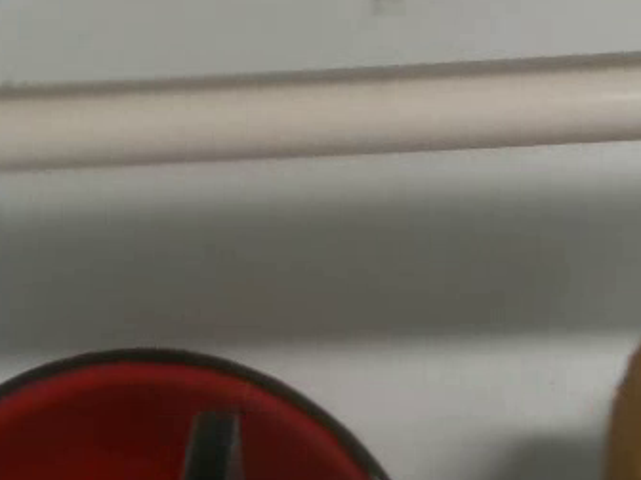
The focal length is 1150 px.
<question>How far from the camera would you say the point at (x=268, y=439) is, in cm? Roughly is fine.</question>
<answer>approx. 32 cm</answer>
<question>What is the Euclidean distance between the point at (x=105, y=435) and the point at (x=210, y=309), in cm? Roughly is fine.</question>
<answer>approx. 5 cm</answer>
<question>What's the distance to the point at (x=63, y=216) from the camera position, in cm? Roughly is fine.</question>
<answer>approx. 38 cm</answer>
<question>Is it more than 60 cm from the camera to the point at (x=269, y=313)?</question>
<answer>no</answer>
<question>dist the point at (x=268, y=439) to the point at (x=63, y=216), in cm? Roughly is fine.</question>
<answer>approx. 11 cm</answer>
